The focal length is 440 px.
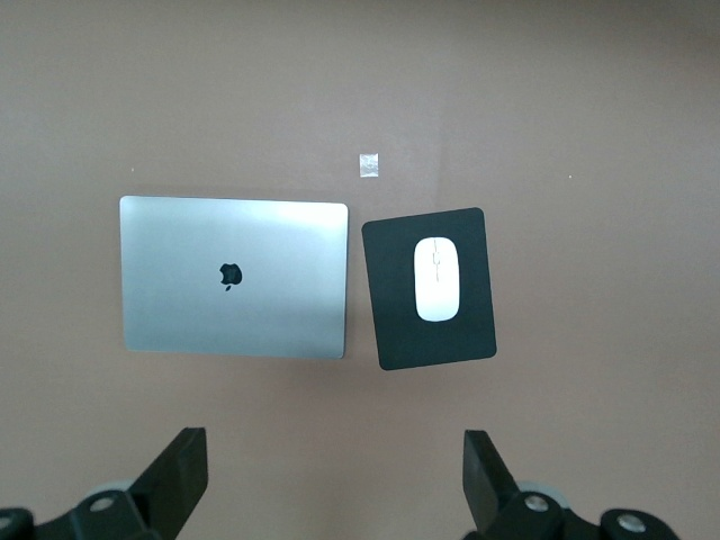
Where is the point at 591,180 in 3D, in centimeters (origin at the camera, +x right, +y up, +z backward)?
(30.1, 12.5, -57.2)

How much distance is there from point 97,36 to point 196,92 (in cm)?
14.5

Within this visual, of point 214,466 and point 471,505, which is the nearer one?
point 471,505

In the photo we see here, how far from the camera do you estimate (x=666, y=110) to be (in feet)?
1.83

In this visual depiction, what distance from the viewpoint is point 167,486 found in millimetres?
121

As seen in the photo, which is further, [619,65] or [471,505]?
[619,65]

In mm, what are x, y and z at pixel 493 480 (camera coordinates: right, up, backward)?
(34, -55, -115)

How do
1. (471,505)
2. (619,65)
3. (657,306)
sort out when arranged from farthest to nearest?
(657,306), (619,65), (471,505)

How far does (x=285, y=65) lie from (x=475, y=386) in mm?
500

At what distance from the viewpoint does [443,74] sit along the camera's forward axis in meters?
0.56

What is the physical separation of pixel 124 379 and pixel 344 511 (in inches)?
14.57

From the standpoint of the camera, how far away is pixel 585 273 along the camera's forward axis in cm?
58.8

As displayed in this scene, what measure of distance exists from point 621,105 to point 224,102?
0.52 meters

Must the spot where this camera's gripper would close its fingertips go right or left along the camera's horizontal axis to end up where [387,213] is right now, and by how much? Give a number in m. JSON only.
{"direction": "right", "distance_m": 0.042}

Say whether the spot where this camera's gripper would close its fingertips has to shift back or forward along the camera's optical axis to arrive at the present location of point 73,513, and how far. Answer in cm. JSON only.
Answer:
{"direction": "back", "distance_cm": 6.2}

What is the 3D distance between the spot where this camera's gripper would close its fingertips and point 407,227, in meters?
0.44

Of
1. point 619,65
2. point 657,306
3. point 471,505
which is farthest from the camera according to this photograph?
point 657,306

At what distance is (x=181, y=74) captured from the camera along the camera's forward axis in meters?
0.56

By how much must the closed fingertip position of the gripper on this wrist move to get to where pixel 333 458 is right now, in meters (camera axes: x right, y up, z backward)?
(-0.033, -0.202, -0.461)

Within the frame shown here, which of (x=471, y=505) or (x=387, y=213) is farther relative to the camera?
(x=387, y=213)

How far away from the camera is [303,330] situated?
0.59 m

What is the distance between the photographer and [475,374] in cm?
60.6

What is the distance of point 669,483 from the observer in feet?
2.04

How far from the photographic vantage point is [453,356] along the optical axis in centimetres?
60.3

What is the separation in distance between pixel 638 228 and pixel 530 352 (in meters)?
0.22

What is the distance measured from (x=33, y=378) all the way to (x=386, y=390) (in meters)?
0.50

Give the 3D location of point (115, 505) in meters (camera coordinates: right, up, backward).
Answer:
(-0.060, -0.056, -0.105)
